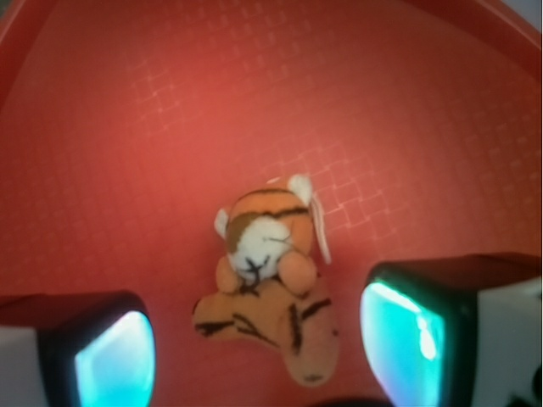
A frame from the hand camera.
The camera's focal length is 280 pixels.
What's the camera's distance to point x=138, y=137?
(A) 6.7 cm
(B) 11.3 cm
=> B
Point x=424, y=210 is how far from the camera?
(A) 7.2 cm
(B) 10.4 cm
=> B
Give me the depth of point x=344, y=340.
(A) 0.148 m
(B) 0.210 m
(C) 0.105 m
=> C
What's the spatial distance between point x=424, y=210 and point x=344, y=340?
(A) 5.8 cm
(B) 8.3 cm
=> A
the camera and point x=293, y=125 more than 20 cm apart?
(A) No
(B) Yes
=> A
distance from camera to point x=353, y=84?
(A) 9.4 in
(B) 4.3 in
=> B
